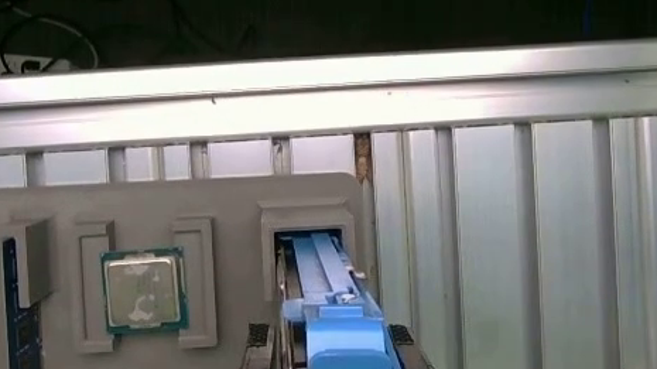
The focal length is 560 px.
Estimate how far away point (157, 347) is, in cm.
26.2
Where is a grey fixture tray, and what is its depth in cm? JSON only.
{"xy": [50, 211], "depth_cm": 26.0}
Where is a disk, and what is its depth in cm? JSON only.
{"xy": [345, 344], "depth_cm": 11.7}
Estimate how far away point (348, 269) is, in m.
0.180
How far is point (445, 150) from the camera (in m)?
0.276
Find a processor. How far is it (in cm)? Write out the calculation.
Location: (144, 289)
Edges: (104, 294), (184, 288)
Size in pixels = √((184 - 104)² + (294 - 288)²) = 80 px
True size ≈ 3.6 cm
Depth = focal length · true size / size in pixels = 560 · 3.6 / 80 = 25.2 cm
